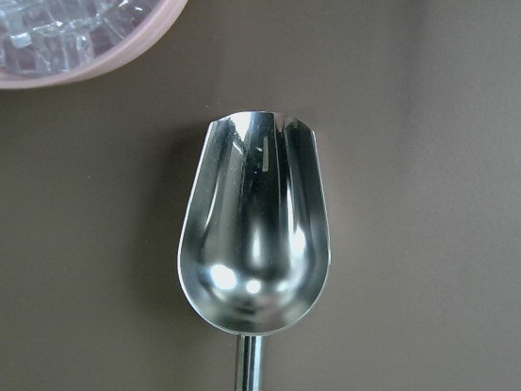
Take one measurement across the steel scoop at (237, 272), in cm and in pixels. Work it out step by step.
Real size ≈ 9.4 cm
Opposite edges: (178, 260), (322, 289)
Size in pixels = sqrt((322 - 178)^2 + (289 - 260)^2) = 147 px
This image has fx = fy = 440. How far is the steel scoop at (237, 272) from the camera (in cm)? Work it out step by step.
Distance from the camera = focal length * real size / size in pixels = 440 * 9.4 / 147 = 28.1 cm
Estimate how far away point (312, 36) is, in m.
0.300
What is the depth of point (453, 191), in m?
0.312
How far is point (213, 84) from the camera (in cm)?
30.5
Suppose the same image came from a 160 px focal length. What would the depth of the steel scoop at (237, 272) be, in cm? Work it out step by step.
Distance from the camera = focal length * real size / size in pixels = 160 * 9.4 / 147 = 10.2 cm
